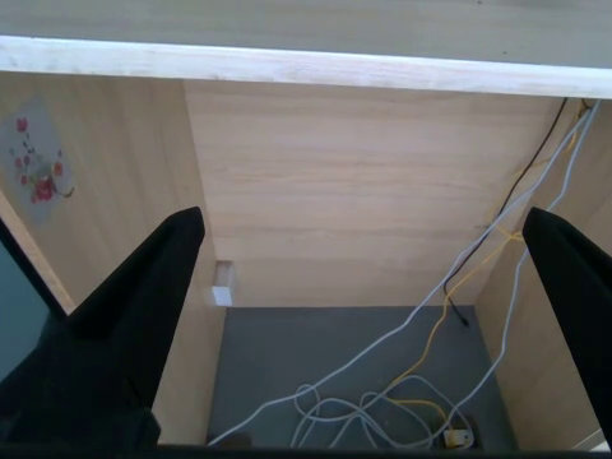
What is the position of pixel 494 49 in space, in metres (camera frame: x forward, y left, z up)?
(0.233, -0.109, 0.104)

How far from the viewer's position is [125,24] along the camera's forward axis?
23.4 centimetres

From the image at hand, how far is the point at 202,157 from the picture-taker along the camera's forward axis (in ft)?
2.728

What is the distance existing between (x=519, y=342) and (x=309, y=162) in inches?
26.46

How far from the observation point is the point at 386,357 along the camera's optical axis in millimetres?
1121

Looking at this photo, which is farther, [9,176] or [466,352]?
[466,352]

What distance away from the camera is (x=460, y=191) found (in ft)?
2.966

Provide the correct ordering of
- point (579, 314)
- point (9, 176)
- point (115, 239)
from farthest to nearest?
point (115, 239), point (9, 176), point (579, 314)

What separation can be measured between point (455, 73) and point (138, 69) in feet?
0.552

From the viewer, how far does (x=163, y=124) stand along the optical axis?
2.106 ft

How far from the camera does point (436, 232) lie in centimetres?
99.8

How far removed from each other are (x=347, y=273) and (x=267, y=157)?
1.389 feet

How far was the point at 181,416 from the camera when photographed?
810 millimetres

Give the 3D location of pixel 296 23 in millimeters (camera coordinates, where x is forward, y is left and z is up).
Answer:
(246, 5, 120)

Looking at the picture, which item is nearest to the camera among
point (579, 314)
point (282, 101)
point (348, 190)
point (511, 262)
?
point (579, 314)

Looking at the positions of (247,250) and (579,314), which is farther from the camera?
(247,250)

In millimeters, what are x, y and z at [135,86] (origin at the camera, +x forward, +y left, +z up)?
(538, 211, 178)

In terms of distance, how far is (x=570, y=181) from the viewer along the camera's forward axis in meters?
0.792

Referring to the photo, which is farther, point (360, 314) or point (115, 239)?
point (360, 314)

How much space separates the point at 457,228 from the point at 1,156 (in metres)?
0.893

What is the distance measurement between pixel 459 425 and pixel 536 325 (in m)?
0.325

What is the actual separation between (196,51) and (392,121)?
612 millimetres

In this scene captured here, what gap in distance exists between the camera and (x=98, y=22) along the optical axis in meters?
0.235
